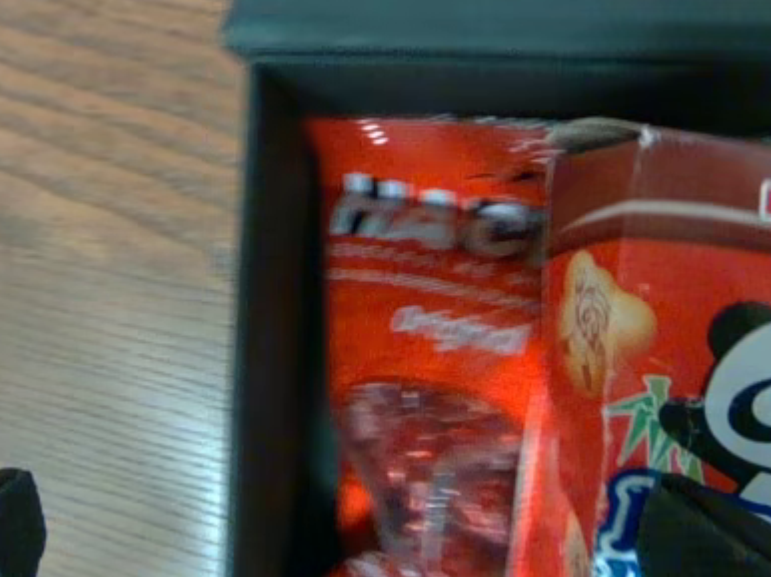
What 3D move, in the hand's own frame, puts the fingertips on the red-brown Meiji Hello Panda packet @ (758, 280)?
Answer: 0.068 meters to the right; 0.027 meters up; 0.021 meters forward.
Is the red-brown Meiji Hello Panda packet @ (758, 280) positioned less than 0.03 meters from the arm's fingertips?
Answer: No.
